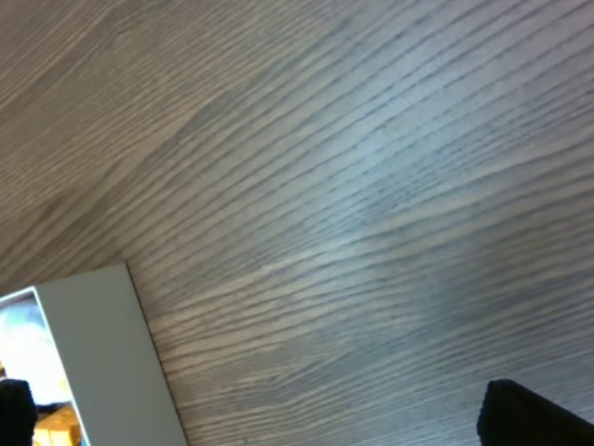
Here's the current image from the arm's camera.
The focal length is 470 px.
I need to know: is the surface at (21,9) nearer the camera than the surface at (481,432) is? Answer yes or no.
no
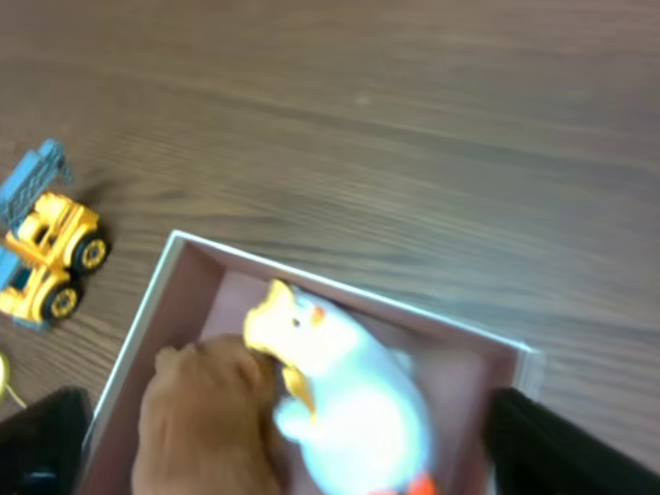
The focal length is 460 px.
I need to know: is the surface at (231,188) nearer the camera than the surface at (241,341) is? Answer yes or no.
no
